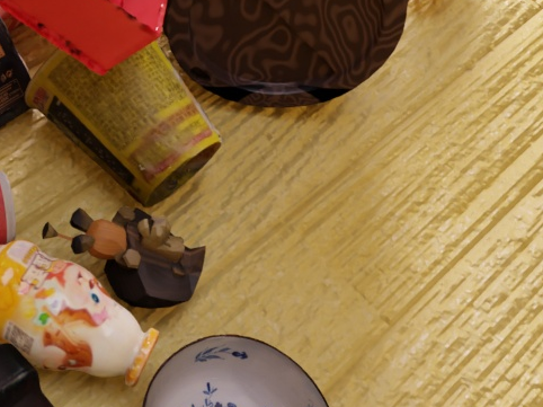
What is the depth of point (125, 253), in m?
0.60
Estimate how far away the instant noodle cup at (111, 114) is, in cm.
68.0
